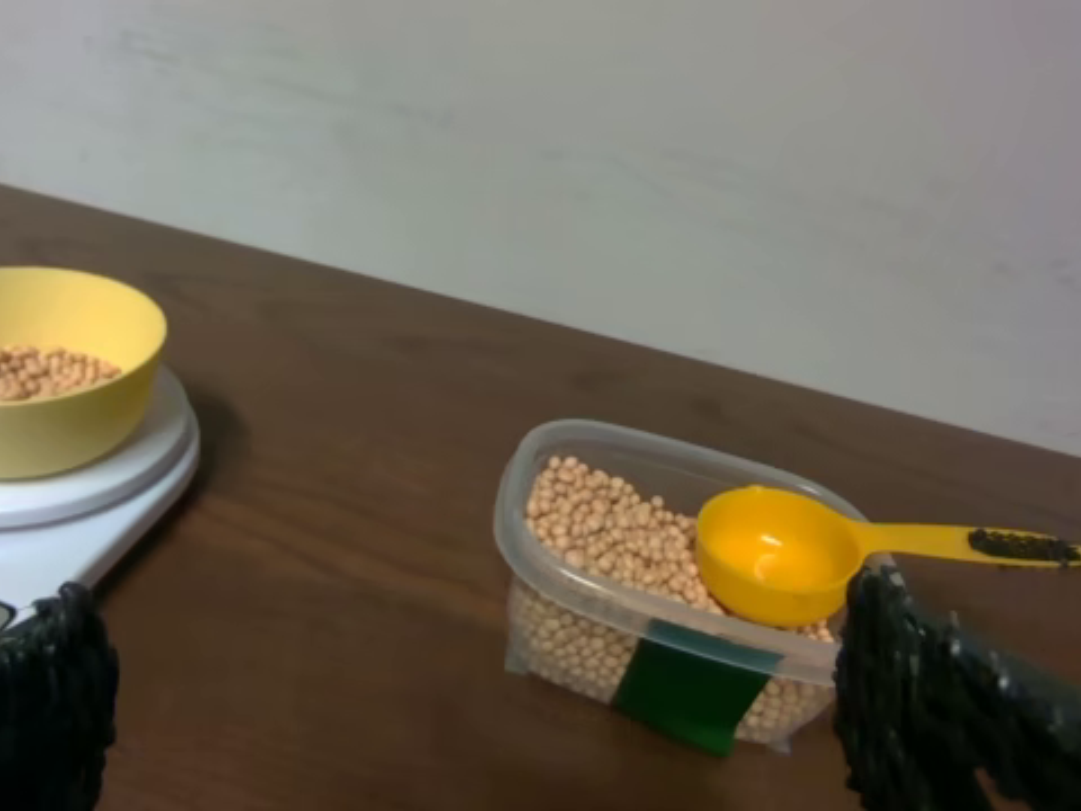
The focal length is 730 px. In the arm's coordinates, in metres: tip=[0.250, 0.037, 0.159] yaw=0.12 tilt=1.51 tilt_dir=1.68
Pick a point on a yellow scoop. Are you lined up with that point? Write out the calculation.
Yellow scoop: pixel (787, 550)
Where the gripper would land, going straight down: below the picture
Error right in the picture ≈ 0.156 m
Error up in the picture ≈ 0.178 m
Picture right, in the arm's axes = (cos(yaw), sin(yaw)) = (cos(0.12), sin(0.12)) = (0.993, 0.120)
Picture up, in the arm's axes = (-sin(yaw), cos(yaw)) = (-0.120, 0.993)
Move = error right × picture right + error up × picture up = 0.156 × (0.993, 0.120) + 0.178 × (-0.120, 0.993) = (0.134, 0.195) m
New position = tip + move = (0.250, 0.037) + (0.134, 0.195) = (0.384, 0.232) m
Length of the move = √(0.134² + 0.195²) = 0.237 m
Lined up (within 0.02 m)? 0.237 ≥ 0.02, so no
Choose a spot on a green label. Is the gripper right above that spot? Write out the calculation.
Green label: pixel (685, 690)
Where the gripper would land, going straight down: below the picture
Error right in the picture ≈ 0.104 m
Error up in the picture ≈ 0.119 m
Picture right, in the arm's axes = (cos(yaw), sin(yaw)) = (cos(0.12), sin(0.12)) = (0.993, 0.120)
Picture up, in the arm's axes = (-sin(yaw), cos(yaw)) = (-0.120, 0.993)
Move = error right × picture right + error up × picture up = 0.104 × (0.993, 0.120) + 0.119 × (-0.120, 0.993) = (0.089, 0.131) m
New position = tip + move = (0.250, 0.037) + (0.089, 0.131) = (0.339, 0.168) m
Length of the move = √(0.089² + 0.131²) = 0.158 m
Lined up (within 0.02 m)? 0.158 ≥ 0.02, so no
